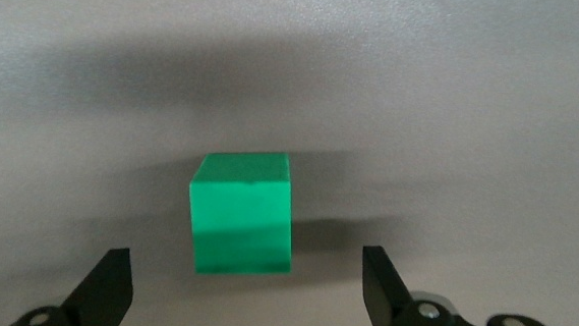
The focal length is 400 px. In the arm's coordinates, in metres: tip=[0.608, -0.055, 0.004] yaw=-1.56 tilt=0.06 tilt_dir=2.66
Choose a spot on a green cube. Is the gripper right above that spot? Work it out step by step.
Green cube: pixel (243, 211)
Where the gripper would land: (249, 237)
Gap right in the picture ≈ 0.001 m
Gap up in the picture ≈ 0.029 m
Picture right, in the arm's axes = (cos(yaw), sin(yaw)) = (cos(-1.56), sin(-1.56)) = (0.011, -1.000)
Picture up, in the arm's axes = (-sin(yaw), cos(yaw)) = (1.000, 0.011)
Move = gap right × picture right + gap up × picture up = 0.001 × (0.011, -1.000) + 0.029 × (1.000, 0.011) = (0.029, -0.001) m
Target = tip + move = (0.608, -0.055) + (0.029, -0.001) = (0.637, -0.056) m
Length of the move = √(0.029² + (-0.001)²) = 0.029 m
Lined up (within 0.02 m)? 0.029 ≥ 0.02, so no
